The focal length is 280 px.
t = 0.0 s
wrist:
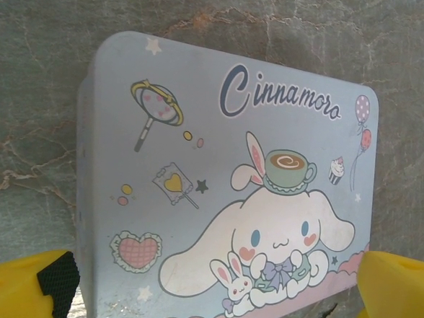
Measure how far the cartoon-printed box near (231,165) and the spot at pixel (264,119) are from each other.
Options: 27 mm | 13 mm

27 mm

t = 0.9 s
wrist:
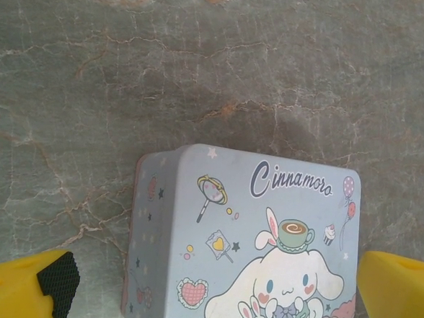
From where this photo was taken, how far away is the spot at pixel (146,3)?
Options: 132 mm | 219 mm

219 mm

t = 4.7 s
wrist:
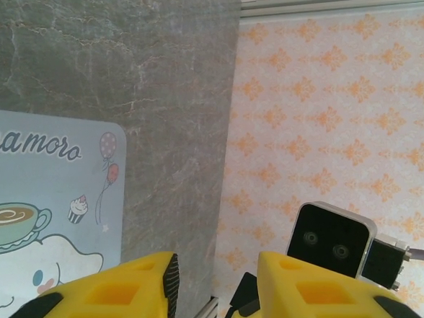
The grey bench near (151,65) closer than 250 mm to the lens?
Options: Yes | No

No

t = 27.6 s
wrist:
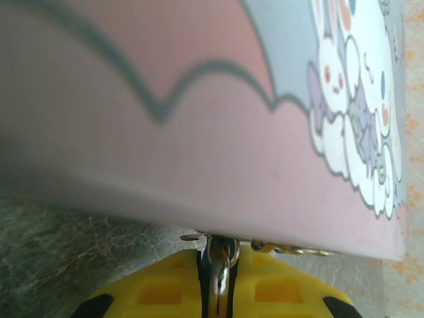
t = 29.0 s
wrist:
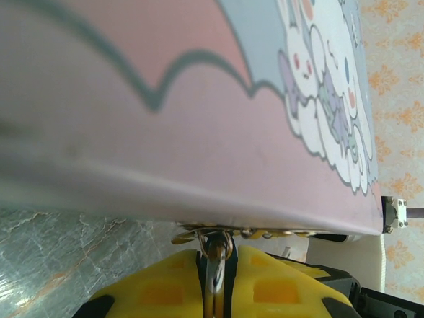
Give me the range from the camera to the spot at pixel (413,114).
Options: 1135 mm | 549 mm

549 mm

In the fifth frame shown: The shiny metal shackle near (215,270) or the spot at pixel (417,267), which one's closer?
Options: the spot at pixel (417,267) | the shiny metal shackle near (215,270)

the shiny metal shackle near (215,270)

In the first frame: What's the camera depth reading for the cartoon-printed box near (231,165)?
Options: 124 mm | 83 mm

124 mm

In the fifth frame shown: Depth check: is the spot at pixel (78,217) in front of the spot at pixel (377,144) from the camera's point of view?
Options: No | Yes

Yes

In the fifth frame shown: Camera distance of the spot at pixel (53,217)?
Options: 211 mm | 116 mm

116 mm

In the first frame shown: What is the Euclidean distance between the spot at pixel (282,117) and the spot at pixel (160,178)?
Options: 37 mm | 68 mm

68 mm

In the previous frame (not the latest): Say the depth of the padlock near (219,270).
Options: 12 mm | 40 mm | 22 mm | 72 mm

72 mm

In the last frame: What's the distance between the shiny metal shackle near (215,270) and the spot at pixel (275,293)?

17 mm

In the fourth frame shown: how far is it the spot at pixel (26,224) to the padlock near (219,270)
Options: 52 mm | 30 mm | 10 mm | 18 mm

52 mm

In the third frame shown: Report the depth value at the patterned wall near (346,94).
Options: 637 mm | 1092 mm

637 mm

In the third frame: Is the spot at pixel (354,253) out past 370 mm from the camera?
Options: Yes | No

No

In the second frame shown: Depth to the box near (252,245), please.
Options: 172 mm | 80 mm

172 mm

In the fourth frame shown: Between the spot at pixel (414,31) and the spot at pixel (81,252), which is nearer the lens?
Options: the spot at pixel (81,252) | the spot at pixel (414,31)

the spot at pixel (81,252)

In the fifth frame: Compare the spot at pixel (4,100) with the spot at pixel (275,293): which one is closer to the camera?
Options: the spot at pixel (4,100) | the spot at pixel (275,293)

the spot at pixel (4,100)

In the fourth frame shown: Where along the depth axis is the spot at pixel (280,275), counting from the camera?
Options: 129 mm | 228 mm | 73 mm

73 mm

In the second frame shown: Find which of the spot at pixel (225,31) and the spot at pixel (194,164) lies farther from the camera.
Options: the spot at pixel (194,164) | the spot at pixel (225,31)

the spot at pixel (225,31)

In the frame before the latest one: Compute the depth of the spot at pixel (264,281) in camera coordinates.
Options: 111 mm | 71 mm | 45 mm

71 mm

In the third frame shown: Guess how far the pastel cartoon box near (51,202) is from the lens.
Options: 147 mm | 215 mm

147 mm

